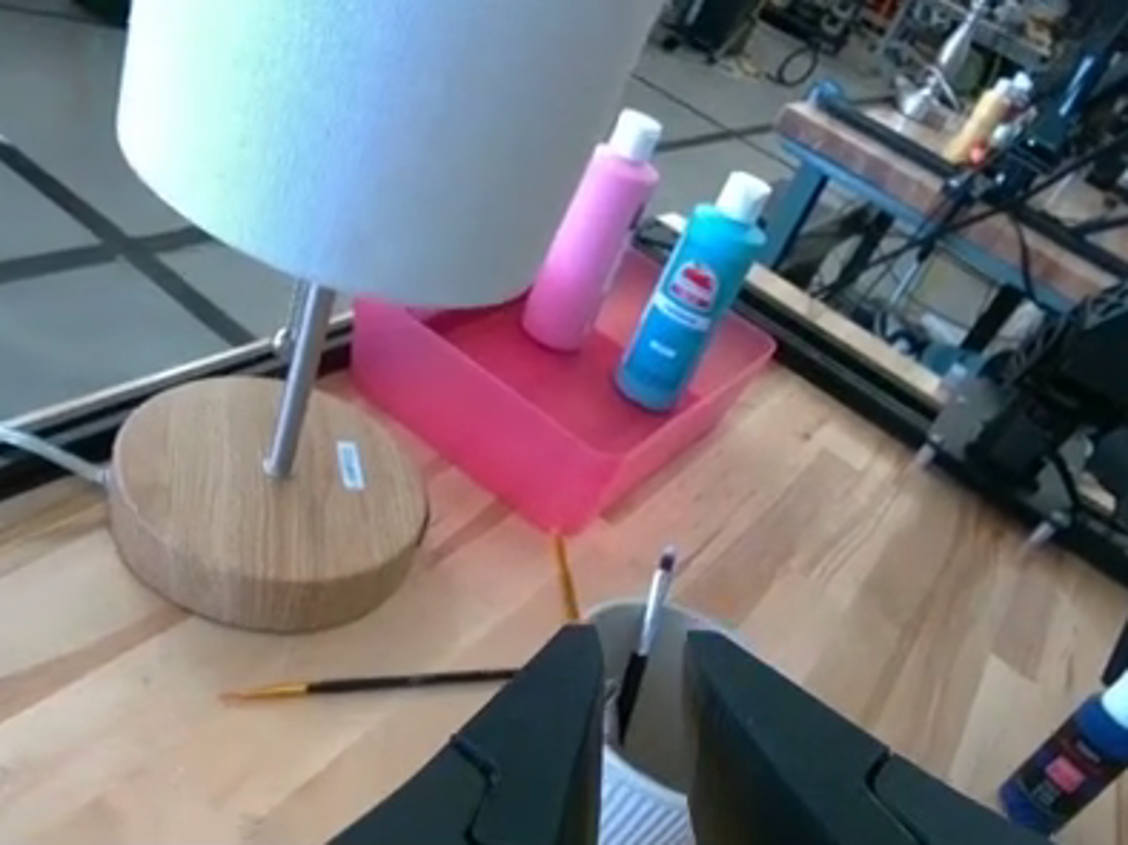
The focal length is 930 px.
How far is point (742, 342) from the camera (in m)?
0.685
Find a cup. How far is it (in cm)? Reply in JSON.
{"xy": [648, 843], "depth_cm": 28.5}
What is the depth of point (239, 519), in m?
0.393
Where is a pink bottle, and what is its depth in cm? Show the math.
Position in the image: (616, 187)
Endpoints: (546, 345), (647, 115)
Size in pixels = sqrt((647 - 546)^2 + (345 - 115)^2) = 251 px
Real size: about 16.6 cm
Depth = focal length * real size / size in pixels = 930 * 16.6 / 251 = 61.5 cm
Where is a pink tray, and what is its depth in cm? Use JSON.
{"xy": [513, 405], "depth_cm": 48.7}
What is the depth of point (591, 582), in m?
0.498
